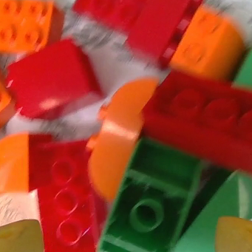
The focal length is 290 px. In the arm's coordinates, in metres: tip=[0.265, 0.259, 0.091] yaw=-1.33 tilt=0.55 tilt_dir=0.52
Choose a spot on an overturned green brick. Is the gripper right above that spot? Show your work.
Overturned green brick: at (149, 214)
Spot straight below the gripper: (142, 207)
Error right in the image ≈ 0.002 m
Error up in the image ≈ -0.004 m
Image right, in the arm's axes = (cos(yaw), sin(yaw)) = (cos(-1.33), sin(-1.33)) = (0.238, -0.971)
Image up, in the arm's axes = (-sin(yaw), cos(yaw)) = (0.971, 0.238)
Move = error right × image right + error up × image up = 0.002 × (0.238, -0.971) + (-0.004) × (0.971, 0.238) = (-0.003, -0.003) m
Goal = tip + move = (0.265, 0.259) + (-0.003, -0.003) = (0.262, 0.256) m
Distance to move = √((-0.003)² + (-0.003)²) = 0.004 m
Lined up (within 0.02 m)? 0.004 < 0.02, so yes
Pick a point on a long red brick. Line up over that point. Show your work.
Long red brick: at (227, 122)
Spot straight below the gripper: (142, 207)
Error right in the image ≈ 0.037 m
Error up in the image ≈ 0.037 m
Image right, in the arm's axes = (cos(yaw), sin(yaw)) = (cos(-1.33), sin(-1.33)) = (0.238, -0.971)
Image up, in the arm's axes = (-sin(yaw), cos(yaw)) = (0.971, 0.238)
Move = error right × image right + error up × image up = 0.037 × (0.238, -0.971) + 0.037 × (0.971, 0.238) = (0.045, -0.027) m
Goal = tip + move = (0.265, 0.259) + (0.045, -0.027) = (0.310, 0.232) m
Distance to move = √(0.045² + (-0.027)²) = 0.052 m
Already lined up (within 0.02 m)? 0.052 ≥ 0.02, so no
